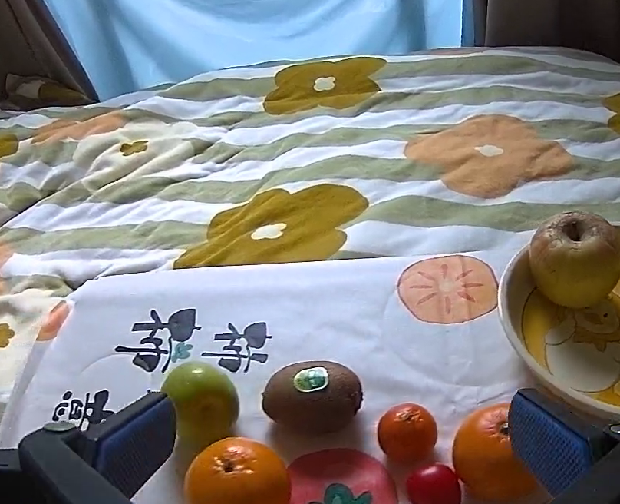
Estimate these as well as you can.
Which has the lower depth value, the fuzzy brown kiwi located at (x=311, y=396) or point (x=172, y=126)?
Answer:
the fuzzy brown kiwi located at (x=311, y=396)
Length of the straight line joining point (x=41, y=221) and the small tangerine located at (x=407, y=431)?
Answer:
about 93.2 cm
Please verify whether the lens is less than 200 cm from the floral striped quilt located at (x=351, y=150).
Answer:
yes
Find a small red tomato. Give the pixel, then the depth in centimeters.
Answer:
(x=434, y=492), 29.2 cm
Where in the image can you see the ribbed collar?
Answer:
I can't tell, because I don't see any ribbed collar.
Point (x=550, y=146) is how far from the camera?
Answer:
about 95.2 cm
Say whether point (x=312, y=136) sits closer to the lens than point (x=325, y=374) does.
Answer:
no
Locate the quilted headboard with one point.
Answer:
I don't see a quilted headboard.
